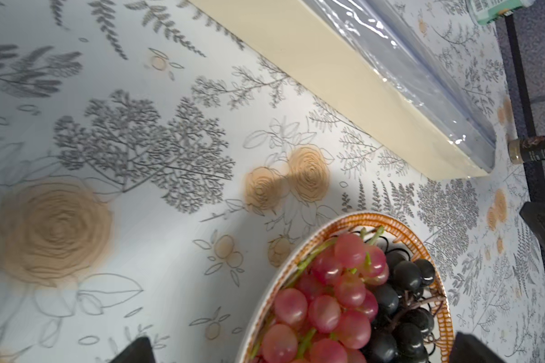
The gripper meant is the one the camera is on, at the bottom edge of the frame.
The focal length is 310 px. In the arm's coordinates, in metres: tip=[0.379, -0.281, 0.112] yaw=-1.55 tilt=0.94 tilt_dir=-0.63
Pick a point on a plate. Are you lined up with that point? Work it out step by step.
Plate: pixel (397, 238)
Going straight down, the gripper lands at: (194, 309)
Error right in the image ≈ 0.138 m
Error up in the image ≈ 0.036 m
Image right, in the arm's axes = (cos(yaw), sin(yaw)) = (cos(-1.55), sin(-1.55)) = (0.021, -1.000)
Image up, in the arm's axes = (-sin(yaw), cos(yaw)) = (1.000, 0.021)
Move = error right × image right + error up × image up = 0.138 × (0.021, -1.000) + 0.036 × (1.000, 0.021) = (0.039, -0.137) m
New position = tip + move = (0.379, -0.281) + (0.039, -0.137) = (0.418, -0.418) m
Distance to move = √(0.039² + (-0.137)²) = 0.142 m
Lined up (within 0.02 m)? 0.142 ≥ 0.02, so no
